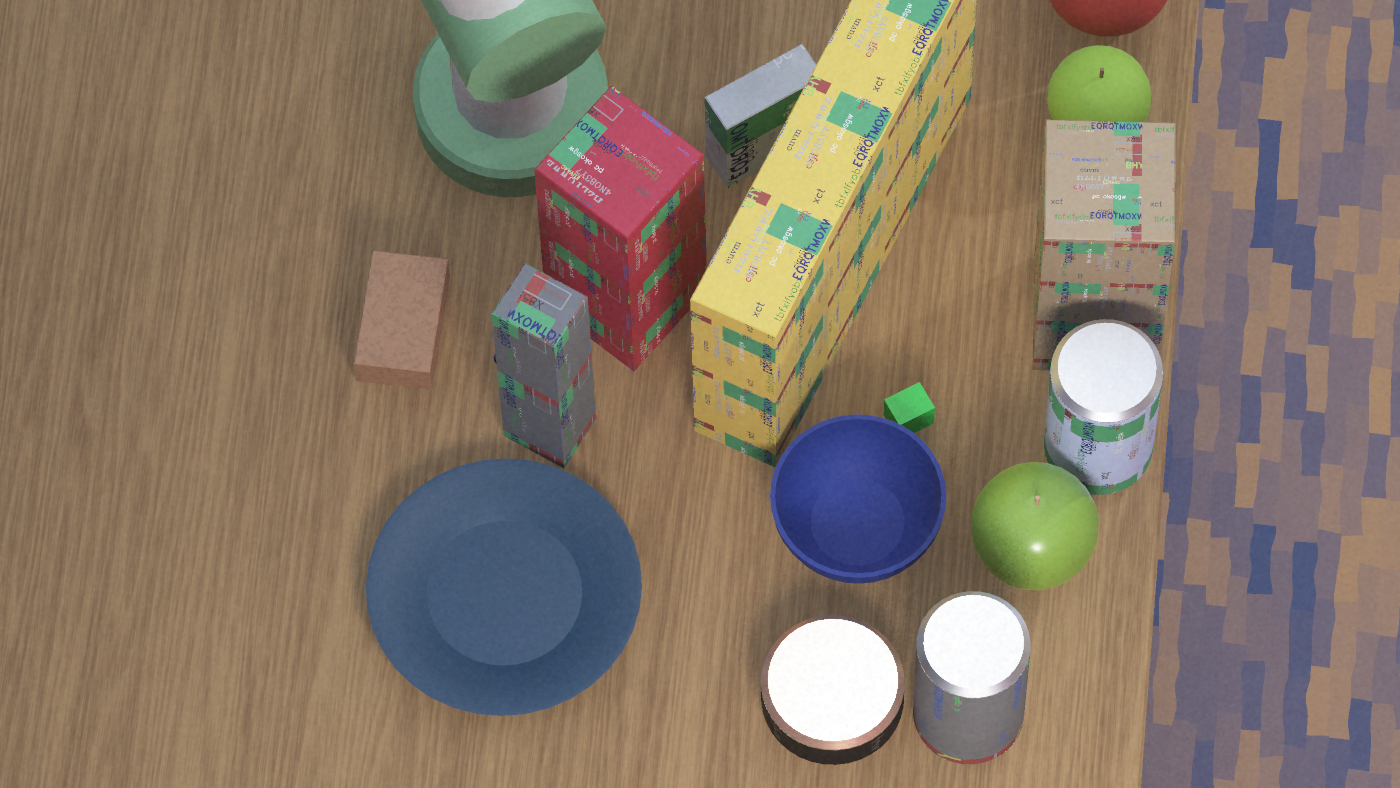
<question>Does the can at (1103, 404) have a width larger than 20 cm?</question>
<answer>nope</answer>
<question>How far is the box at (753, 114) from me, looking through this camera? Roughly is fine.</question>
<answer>400 cm</answer>
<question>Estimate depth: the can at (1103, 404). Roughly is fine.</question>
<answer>389 cm</answer>
